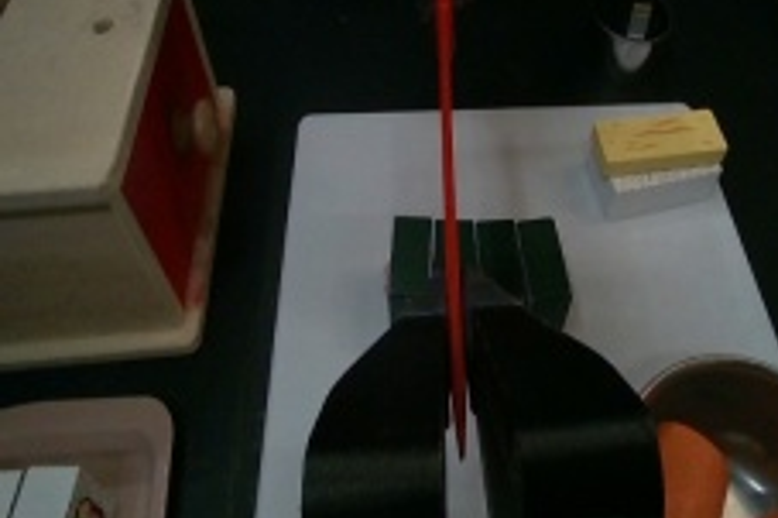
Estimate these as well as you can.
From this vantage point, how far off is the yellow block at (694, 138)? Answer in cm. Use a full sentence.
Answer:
From where the picture was taken, the yellow block at (694, 138) is about 32.2 centimetres away.
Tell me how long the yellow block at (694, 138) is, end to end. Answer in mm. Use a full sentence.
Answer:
Tip to tip, the yellow block at (694, 138) measures about 77 millimetres.
